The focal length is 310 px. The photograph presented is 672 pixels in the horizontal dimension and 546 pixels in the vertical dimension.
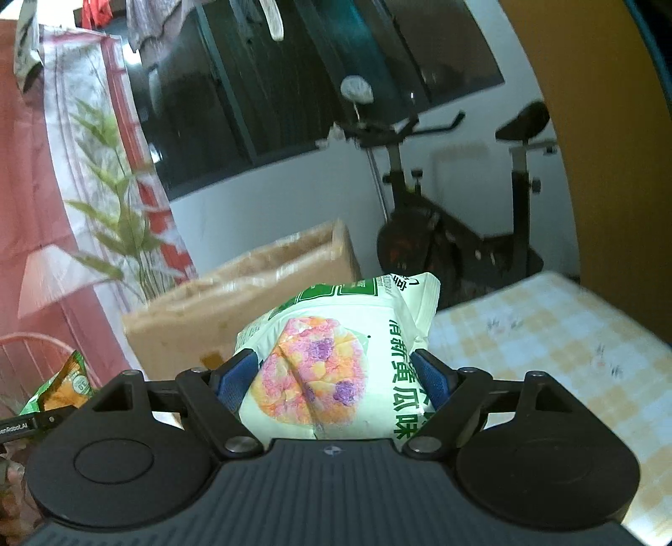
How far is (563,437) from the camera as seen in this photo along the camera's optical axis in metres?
0.047

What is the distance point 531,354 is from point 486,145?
1162mm

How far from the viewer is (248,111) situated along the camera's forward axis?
148.8cm

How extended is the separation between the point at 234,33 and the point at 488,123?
1.499 m

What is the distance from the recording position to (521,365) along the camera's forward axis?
1.089 feet

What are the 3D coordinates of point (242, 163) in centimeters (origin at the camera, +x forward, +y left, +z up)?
(148.8, 46.2, 58.5)

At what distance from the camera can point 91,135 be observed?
627mm

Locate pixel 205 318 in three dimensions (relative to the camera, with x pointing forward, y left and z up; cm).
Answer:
(29.8, 12.9, -4.1)

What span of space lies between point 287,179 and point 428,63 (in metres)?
0.972

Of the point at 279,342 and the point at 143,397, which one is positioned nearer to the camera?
the point at 143,397

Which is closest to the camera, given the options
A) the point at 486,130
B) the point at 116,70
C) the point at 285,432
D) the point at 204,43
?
the point at 285,432

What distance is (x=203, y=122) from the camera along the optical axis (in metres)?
1.378

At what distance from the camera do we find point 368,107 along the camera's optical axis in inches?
66.53

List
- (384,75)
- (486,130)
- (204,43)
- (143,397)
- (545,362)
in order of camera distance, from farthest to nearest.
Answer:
(384,75) → (204,43) → (486,130) → (545,362) → (143,397)

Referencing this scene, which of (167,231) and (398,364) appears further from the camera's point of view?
(167,231)

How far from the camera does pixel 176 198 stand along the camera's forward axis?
118.6 cm

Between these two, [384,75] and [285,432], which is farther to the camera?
[384,75]

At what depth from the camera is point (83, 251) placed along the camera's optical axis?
576mm

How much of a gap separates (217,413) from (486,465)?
60 mm

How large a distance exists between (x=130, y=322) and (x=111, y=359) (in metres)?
0.406

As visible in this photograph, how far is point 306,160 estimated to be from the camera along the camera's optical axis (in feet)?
5.009

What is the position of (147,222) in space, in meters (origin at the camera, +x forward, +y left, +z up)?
(0.801, 0.547, 0.163)

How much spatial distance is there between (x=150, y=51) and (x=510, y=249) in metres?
1.601
